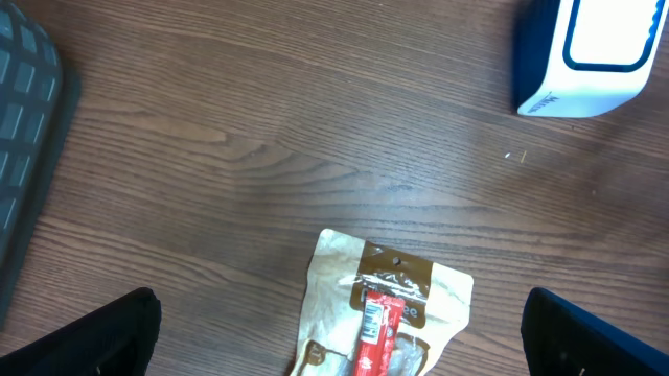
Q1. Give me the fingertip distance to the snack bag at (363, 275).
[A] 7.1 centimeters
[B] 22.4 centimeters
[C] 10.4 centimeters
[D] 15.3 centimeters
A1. [B]

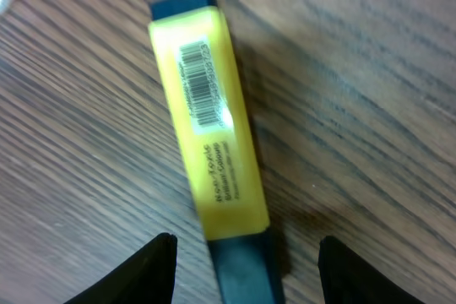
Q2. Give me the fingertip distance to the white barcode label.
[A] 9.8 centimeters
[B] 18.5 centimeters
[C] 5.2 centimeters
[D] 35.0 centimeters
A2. [C]

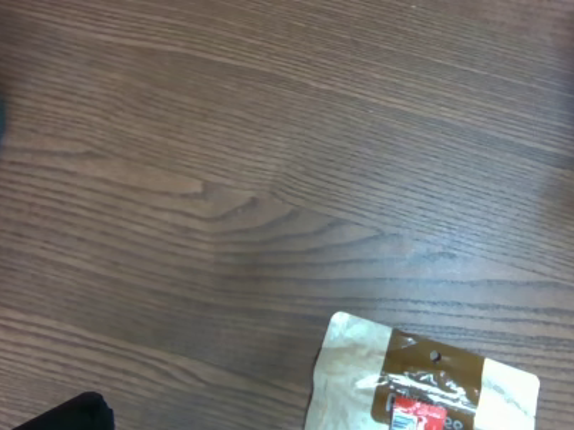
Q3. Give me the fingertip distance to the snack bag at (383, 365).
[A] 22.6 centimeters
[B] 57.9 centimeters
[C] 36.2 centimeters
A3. [A]

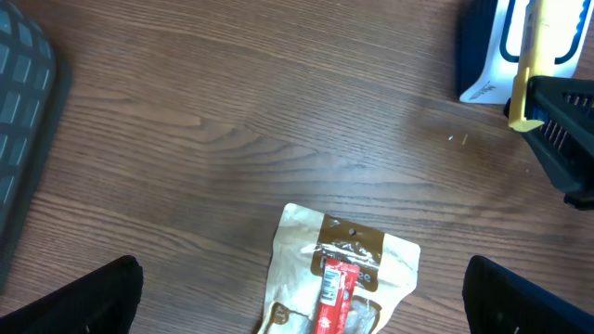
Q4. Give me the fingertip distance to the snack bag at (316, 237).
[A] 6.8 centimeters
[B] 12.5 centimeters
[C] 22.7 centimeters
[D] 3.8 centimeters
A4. [C]

